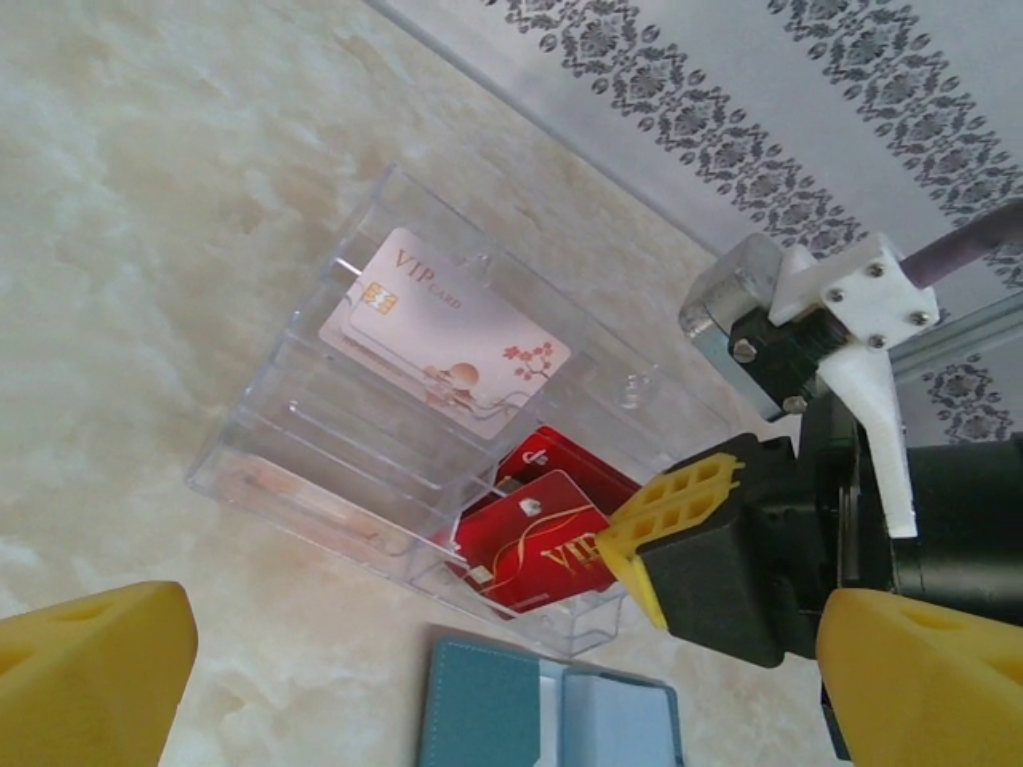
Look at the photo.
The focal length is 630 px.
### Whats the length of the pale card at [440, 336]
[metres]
0.085m.

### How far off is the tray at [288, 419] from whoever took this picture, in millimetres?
It's 269mm away.

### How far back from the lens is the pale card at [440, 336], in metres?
Somewhere near 0.246m.

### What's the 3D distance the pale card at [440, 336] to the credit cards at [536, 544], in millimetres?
Looks like 88mm.

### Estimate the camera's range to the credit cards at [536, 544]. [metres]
It's about 0.242m away.

